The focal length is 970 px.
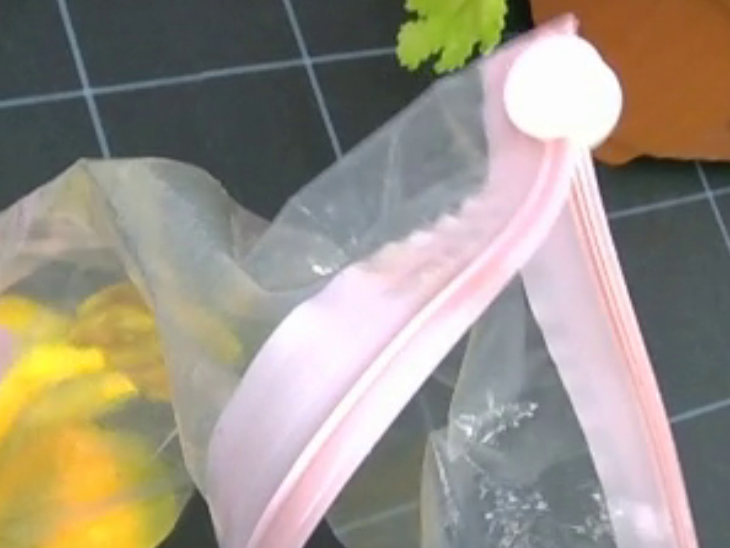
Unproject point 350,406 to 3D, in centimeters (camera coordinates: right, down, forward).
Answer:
(-0.2, 1.4, 10.2)

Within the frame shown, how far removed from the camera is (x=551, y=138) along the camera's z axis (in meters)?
0.148

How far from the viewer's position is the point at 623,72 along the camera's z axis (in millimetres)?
460

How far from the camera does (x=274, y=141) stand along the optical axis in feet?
1.489

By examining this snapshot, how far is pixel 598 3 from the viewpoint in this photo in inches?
17.88

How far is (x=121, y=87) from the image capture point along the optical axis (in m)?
0.433

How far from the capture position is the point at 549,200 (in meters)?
0.136

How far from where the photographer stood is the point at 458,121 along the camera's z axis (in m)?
0.156

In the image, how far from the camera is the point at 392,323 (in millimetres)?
110

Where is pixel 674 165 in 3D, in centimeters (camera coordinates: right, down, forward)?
(16.5, -5.7, 54.4)

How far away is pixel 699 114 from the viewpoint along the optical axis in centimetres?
46.1

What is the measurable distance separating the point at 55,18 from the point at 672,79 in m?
0.274

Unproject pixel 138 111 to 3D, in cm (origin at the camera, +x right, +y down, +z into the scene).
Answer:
(-10.2, -7.2, 43.3)

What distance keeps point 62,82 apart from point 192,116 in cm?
5.9

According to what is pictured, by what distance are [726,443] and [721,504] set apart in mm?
32

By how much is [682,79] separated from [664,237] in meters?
0.107
